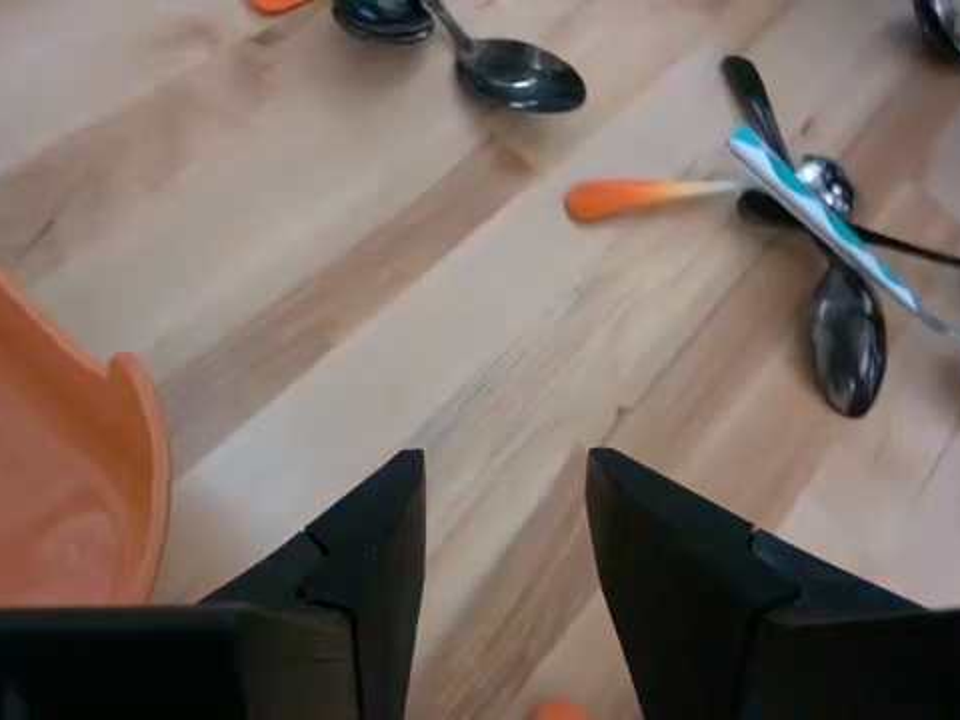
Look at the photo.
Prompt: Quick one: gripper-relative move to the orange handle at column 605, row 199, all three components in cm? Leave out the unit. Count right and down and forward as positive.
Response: [+6.0, -2.7, +20.4]

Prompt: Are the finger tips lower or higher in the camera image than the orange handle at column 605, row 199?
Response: lower

